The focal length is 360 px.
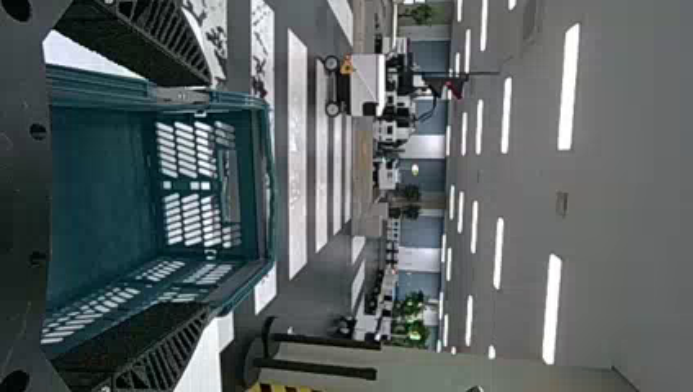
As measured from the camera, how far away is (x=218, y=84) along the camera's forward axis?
1.98 m

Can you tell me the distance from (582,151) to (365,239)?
19.501ft

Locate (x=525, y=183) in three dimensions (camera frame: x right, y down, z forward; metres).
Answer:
(2.530, -0.150, 4.998)

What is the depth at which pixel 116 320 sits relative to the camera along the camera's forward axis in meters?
0.30

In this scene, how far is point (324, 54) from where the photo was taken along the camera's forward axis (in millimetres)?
4322

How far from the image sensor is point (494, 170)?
687.4 centimetres

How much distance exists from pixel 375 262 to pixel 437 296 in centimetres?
406.9

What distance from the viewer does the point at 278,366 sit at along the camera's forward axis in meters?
2.41

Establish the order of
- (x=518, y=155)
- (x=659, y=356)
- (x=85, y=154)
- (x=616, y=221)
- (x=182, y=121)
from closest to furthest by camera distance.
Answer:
(x=85, y=154), (x=182, y=121), (x=659, y=356), (x=616, y=221), (x=518, y=155)

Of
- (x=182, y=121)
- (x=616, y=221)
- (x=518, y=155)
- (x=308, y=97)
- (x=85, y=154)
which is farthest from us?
(x=518, y=155)

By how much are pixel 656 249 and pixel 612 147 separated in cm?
93.8

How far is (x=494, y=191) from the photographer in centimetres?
681.7

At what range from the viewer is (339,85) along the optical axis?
4.44 m

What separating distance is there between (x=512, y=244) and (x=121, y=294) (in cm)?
593.0

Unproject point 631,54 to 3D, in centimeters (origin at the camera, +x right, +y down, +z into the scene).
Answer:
(217.6, -106.9, 268.2)

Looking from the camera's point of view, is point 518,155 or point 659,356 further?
point 518,155

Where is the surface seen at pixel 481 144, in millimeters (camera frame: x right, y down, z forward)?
(3088, -1144, 8118)

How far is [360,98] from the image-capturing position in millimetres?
4279

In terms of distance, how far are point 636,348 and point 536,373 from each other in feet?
2.26

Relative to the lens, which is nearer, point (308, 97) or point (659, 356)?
point (659, 356)

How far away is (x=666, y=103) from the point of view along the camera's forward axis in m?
2.31

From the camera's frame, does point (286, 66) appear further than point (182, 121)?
Yes

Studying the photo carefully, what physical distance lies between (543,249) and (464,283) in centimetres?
534.3
